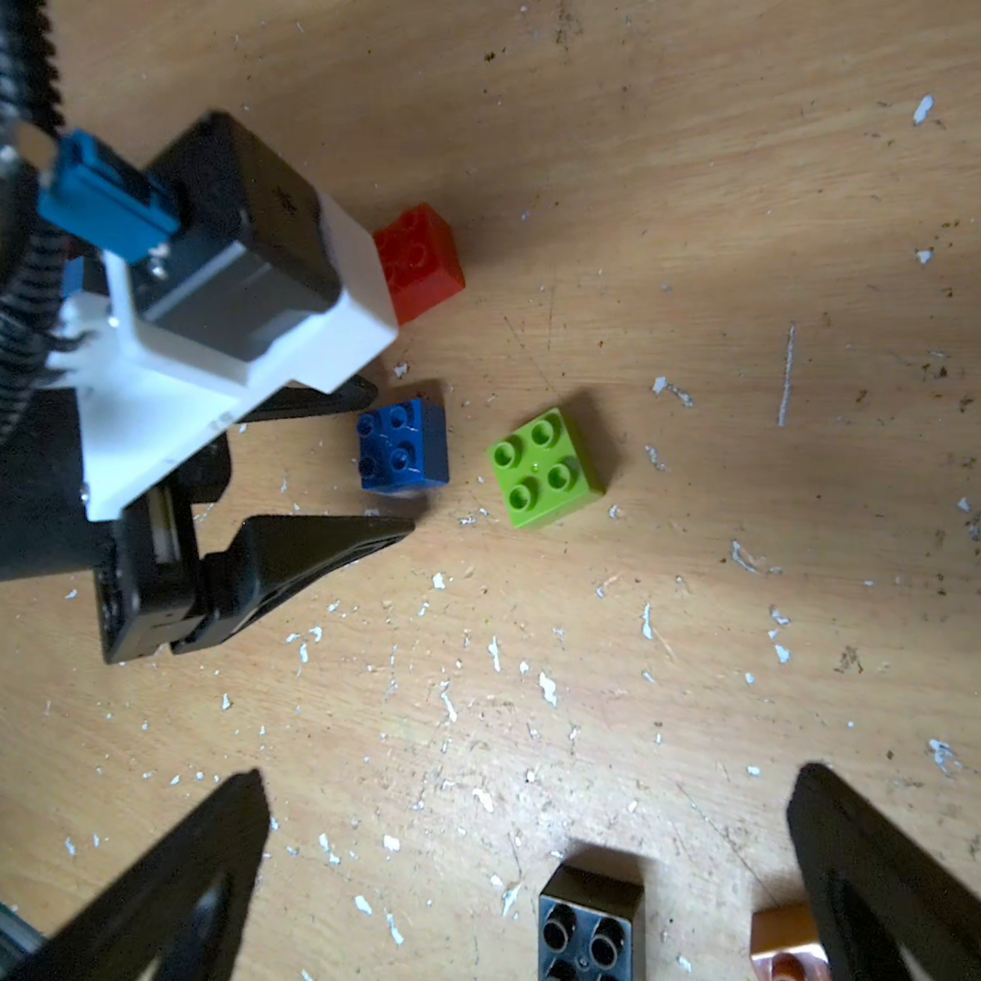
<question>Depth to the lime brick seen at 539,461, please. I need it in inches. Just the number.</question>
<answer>7.8</answer>
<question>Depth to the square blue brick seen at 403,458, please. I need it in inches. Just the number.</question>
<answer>8.7</answer>
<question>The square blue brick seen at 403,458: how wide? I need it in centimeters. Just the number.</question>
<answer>3.7</answer>
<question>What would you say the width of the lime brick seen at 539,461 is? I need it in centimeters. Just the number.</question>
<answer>3.3</answer>
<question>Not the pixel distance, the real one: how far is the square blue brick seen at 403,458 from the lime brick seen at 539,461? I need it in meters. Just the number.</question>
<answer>0.059</answer>
